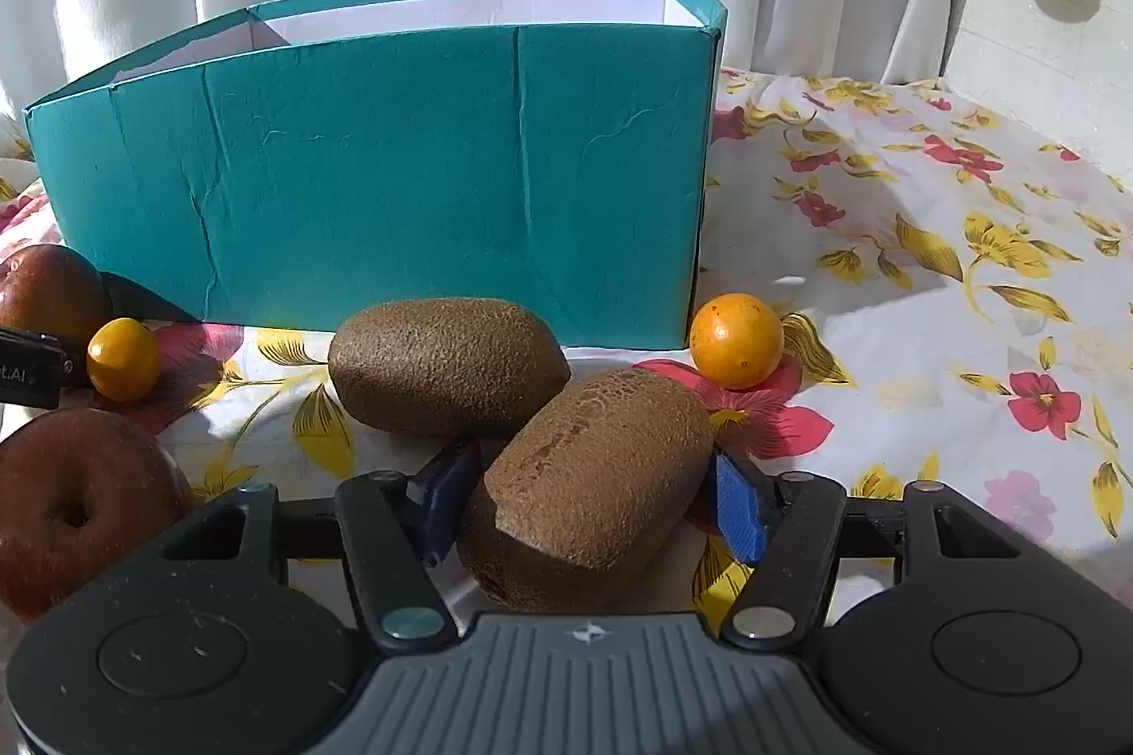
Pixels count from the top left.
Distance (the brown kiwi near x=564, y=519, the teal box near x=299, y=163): 13.3 centimeters
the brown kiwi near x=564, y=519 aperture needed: 3.6 centimeters
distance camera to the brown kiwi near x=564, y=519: 10.3 centimeters
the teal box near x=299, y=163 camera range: 16.4 centimeters
